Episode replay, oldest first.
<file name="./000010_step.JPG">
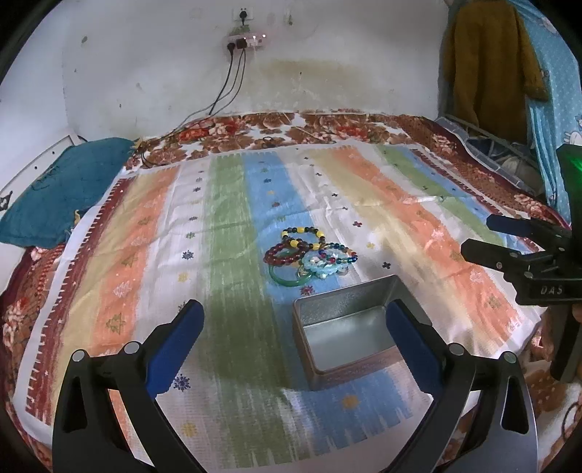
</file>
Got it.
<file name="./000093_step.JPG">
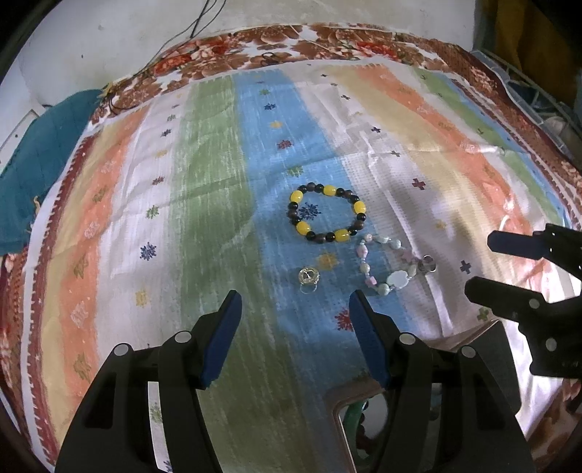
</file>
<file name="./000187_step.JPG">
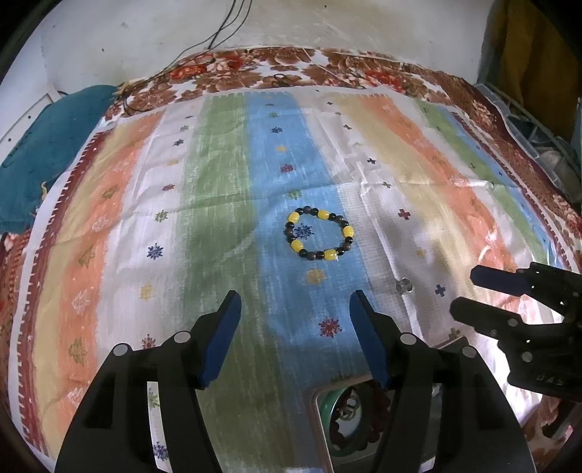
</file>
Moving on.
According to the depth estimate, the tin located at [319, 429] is 10.7 cm from the camera.
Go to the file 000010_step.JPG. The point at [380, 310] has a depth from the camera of 29.6 cm.
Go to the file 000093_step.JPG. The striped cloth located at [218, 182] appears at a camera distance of 26.1 cm.
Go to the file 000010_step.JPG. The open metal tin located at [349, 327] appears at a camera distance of 27.9 cm.
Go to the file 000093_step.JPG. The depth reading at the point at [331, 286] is 19.7 cm.
